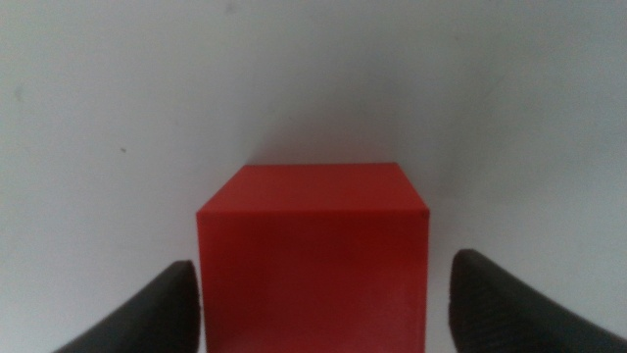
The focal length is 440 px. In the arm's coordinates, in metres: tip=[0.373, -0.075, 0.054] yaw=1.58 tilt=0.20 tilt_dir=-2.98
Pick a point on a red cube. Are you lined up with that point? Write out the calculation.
Red cube: at (314, 229)
Spot straight below the gripper: (332, 285)
Gap right in the picture ≈ -0.003 m
Gap up in the picture ≈ 0.022 m
Picture right, in the arm's axes = (cos(yaw), sin(yaw)) = (cos(1.58), sin(1.58)) = (-0.009, 1.000)
Picture up, in the arm's axes = (-sin(yaw), cos(yaw)) = (-1.000, -0.009)
Move = gap right * picture right + gap up * picture up = -0.003 * (-0.009, 1.000) + 0.022 * (-1.000, -0.009) = (-0.022, -0.003) m
New position = tip + move = (0.373, -0.075) + (-0.022, -0.003) = (0.351, -0.078) m
Distance to move = sqrt((-0.022)^2 + (-0.003)^2) = 0.022 m
Lined up (within 0.02 m)? 0.022 >= 0.02, so no
